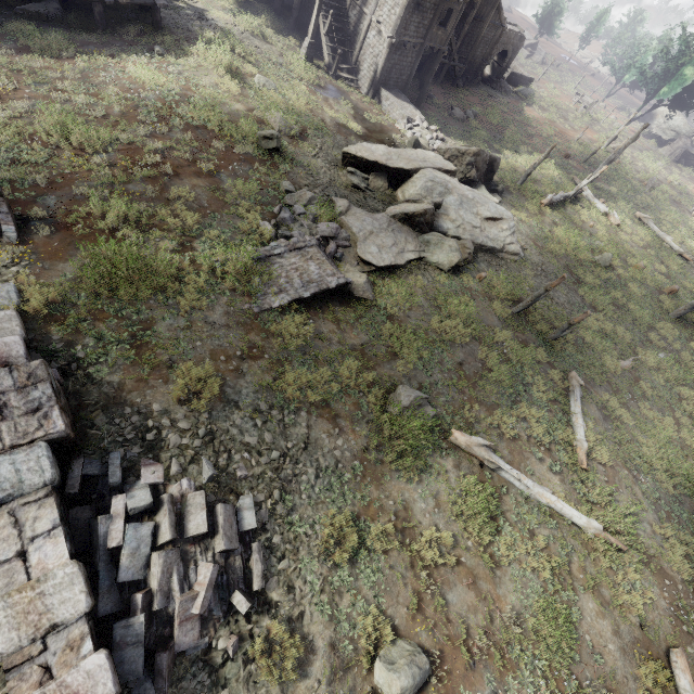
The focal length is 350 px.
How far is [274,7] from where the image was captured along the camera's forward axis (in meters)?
25.2

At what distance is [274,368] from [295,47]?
83.1ft

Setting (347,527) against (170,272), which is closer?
(347,527)

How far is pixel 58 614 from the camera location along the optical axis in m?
4.15

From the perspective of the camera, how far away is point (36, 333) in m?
6.65

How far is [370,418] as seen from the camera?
904cm

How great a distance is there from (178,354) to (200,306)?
1.46m

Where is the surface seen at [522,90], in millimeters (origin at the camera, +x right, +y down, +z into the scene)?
(21102, -30902, 41812)

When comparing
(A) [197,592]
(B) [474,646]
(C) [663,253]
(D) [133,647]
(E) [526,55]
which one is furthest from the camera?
(E) [526,55]

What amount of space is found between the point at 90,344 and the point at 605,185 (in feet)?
133

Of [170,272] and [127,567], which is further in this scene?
[170,272]

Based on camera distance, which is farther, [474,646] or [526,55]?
[526,55]

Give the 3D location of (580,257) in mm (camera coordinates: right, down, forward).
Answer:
(13921, -5329, 20672)

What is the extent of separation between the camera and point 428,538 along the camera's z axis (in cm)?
750

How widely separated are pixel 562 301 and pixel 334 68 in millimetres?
20467

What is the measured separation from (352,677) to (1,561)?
215 inches

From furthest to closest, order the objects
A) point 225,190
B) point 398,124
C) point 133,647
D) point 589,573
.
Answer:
point 398,124 → point 225,190 → point 589,573 → point 133,647

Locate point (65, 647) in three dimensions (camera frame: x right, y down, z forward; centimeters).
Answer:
(-330, 353, 407)

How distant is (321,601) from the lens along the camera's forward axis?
623 centimetres

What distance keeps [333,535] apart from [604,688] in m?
6.12

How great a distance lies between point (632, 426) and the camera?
1268 centimetres

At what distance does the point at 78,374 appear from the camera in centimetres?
654

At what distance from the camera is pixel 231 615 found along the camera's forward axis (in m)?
5.49
